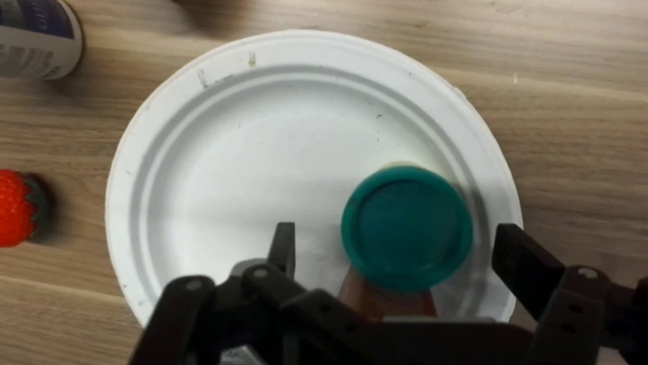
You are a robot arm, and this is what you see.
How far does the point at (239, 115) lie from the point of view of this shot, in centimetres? Maybe 19.6 centimetres.
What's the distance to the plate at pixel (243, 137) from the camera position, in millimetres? It's 200 millimetres away.
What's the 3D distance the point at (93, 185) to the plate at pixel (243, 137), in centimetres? I'd say 10.1 centimetres.
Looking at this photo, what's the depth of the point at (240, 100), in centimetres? Around 18.9 centimetres.
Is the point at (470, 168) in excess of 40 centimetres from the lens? no
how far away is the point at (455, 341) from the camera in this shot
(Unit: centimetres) Somewhere near 8.9 centimetres.
